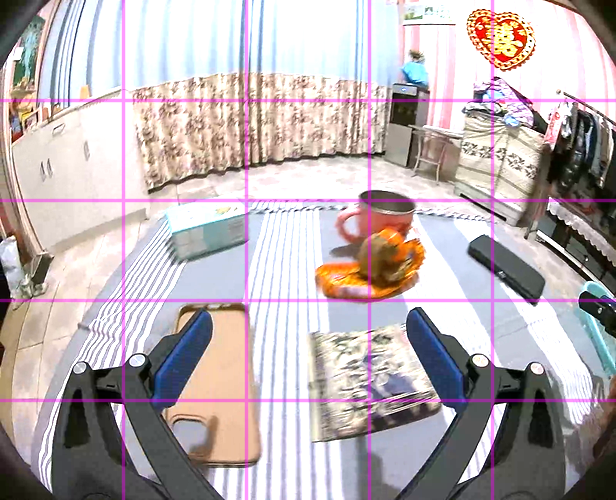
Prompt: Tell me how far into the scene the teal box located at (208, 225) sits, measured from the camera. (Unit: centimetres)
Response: 28.2 cm

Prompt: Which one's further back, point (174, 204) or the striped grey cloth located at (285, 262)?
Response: point (174, 204)

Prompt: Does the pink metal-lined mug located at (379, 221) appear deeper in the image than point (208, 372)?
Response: yes

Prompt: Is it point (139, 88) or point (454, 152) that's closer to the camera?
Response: point (139, 88)

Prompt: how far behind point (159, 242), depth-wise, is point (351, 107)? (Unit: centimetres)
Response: 205.2 cm

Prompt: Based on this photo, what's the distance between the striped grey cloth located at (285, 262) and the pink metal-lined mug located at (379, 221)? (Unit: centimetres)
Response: 12.5 cm

